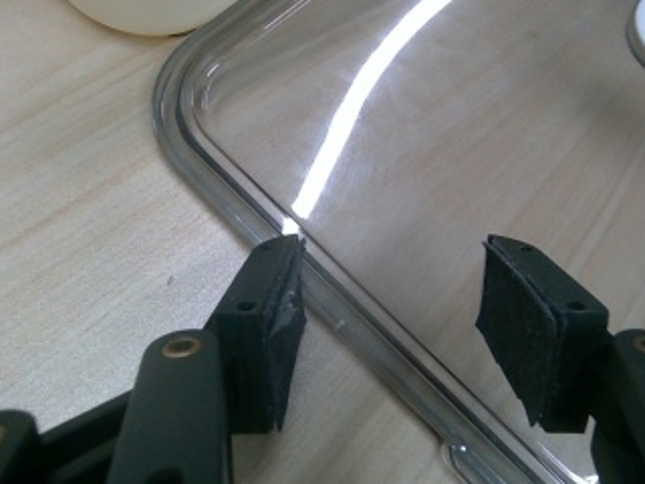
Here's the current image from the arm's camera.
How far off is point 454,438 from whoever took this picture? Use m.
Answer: 0.106 m
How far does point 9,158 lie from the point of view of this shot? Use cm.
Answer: 11.5 cm
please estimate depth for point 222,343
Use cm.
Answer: 6.9 cm
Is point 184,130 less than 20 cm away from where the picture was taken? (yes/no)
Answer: yes
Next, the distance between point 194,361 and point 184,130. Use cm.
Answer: 8.4 cm
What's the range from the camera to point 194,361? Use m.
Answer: 0.063 m
